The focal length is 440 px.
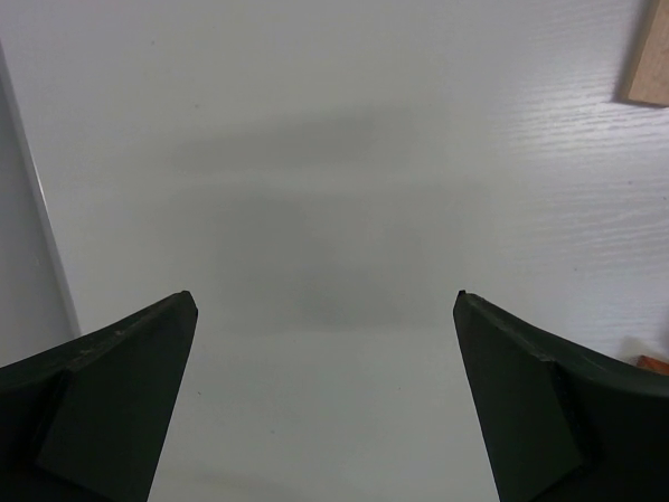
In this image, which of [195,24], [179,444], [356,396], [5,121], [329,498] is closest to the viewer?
[195,24]

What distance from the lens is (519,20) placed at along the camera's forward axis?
0.234 metres

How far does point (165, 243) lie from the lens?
1.121ft

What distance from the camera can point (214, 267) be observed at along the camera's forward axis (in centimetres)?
33.3

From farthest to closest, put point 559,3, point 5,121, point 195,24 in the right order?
point 5,121 > point 195,24 > point 559,3

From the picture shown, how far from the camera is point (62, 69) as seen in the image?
13.02 inches

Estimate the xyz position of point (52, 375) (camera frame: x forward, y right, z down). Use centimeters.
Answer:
(8.0, -5.1, 2.3)

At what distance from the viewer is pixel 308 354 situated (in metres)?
0.327

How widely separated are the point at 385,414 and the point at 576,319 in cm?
14.6

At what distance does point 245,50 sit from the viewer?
28.4 cm

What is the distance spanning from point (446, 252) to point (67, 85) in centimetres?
30.7

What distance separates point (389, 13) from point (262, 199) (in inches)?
5.62

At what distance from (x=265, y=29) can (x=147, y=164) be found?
0.134m

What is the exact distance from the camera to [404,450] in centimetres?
32.3

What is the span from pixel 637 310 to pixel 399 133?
0.175m

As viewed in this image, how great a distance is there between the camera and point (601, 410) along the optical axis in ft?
0.210

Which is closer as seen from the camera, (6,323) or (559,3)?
(559,3)

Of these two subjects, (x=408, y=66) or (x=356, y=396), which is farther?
(x=356, y=396)

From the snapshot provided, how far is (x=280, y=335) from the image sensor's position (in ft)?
1.085

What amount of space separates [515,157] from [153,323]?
8.53 inches

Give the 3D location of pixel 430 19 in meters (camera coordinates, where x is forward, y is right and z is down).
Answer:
(0.247, 0.055, -0.133)

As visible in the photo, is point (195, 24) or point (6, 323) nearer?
point (195, 24)

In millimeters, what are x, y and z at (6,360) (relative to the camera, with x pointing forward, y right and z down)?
(434, -323, 108)
